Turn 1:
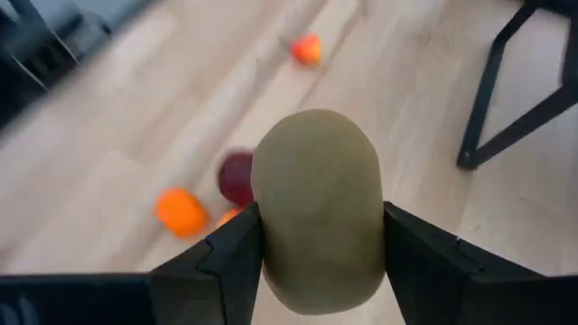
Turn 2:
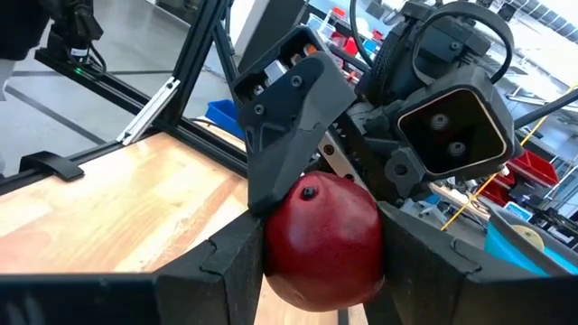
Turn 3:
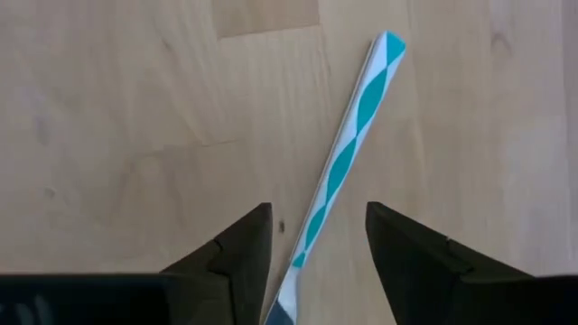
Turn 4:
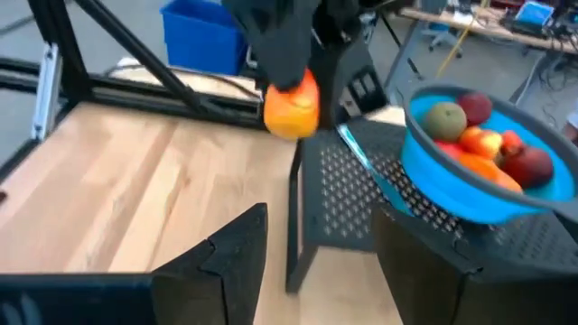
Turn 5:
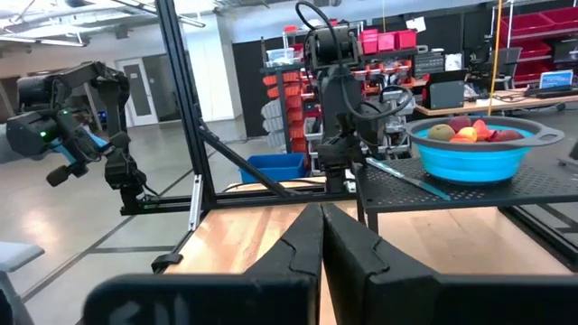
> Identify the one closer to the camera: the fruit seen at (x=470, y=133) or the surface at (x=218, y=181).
fruit seen at (x=470, y=133)
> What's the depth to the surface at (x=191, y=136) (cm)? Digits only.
75.8
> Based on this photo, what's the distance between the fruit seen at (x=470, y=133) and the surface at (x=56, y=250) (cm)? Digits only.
317.4
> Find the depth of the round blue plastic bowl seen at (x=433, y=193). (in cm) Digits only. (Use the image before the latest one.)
31.2
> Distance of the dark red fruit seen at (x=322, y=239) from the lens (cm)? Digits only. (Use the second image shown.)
8.8
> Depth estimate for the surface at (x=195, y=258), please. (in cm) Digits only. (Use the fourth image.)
6.4
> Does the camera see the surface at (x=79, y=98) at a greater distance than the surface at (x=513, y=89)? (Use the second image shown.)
No
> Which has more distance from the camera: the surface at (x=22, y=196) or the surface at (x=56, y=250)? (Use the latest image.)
surface at (x=22, y=196)
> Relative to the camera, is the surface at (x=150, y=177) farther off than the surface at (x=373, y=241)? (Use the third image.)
Yes
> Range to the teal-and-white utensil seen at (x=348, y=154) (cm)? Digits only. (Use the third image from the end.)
14.4
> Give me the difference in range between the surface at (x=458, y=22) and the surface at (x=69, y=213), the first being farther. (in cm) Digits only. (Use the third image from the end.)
2.6
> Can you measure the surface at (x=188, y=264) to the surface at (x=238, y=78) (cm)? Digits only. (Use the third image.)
9.7
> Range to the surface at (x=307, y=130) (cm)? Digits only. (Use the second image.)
12.0
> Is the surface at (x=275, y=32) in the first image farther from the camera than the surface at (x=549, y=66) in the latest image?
No
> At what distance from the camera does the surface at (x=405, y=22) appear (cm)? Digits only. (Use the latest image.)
455.3
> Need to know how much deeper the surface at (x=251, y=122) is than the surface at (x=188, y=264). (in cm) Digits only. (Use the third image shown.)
7.8
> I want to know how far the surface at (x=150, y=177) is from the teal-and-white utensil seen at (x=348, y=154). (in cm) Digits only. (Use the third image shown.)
9.4
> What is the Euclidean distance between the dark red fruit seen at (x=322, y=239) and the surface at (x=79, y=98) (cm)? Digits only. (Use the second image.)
267.7
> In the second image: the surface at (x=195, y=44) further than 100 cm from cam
No
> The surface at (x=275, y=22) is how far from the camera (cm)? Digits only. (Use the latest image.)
491.4
